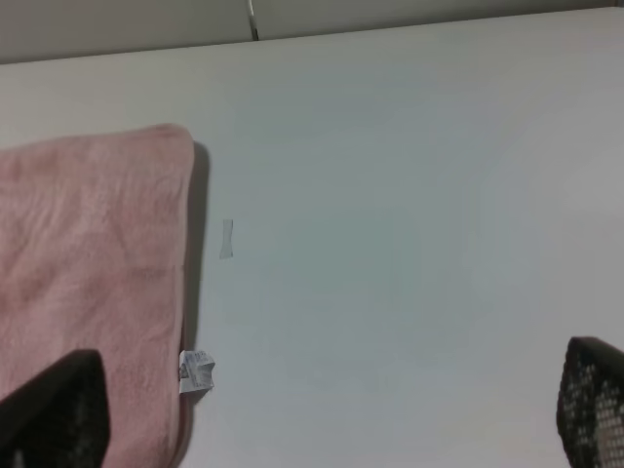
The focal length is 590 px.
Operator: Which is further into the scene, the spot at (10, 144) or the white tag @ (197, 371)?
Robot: The spot at (10, 144) lies farther out.
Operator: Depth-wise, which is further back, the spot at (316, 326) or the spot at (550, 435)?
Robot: Looks like the spot at (316, 326).
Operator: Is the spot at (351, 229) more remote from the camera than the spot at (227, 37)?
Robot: no
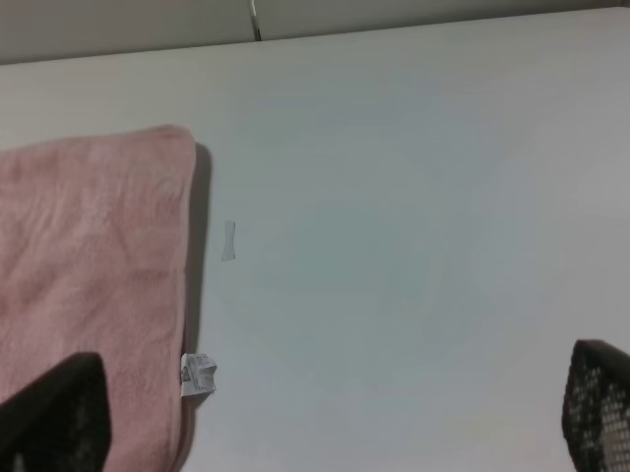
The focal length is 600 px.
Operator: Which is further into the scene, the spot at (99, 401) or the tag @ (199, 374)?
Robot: The tag @ (199, 374) lies farther out.
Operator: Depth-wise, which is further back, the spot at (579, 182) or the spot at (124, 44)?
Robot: Looks like the spot at (124, 44).
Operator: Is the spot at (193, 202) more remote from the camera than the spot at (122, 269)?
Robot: yes
